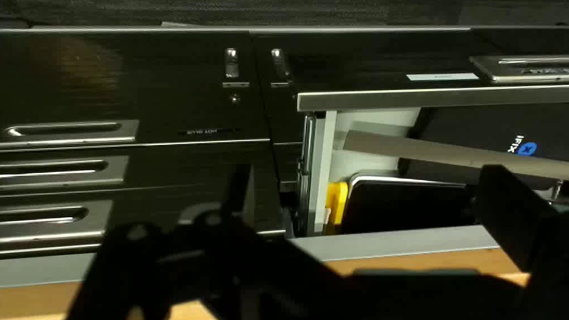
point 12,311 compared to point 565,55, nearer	point 12,311
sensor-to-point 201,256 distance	4 inches
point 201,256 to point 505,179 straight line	4 inches
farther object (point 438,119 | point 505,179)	point 438,119
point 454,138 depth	18 inches
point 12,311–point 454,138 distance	18 inches
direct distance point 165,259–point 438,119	16 inches
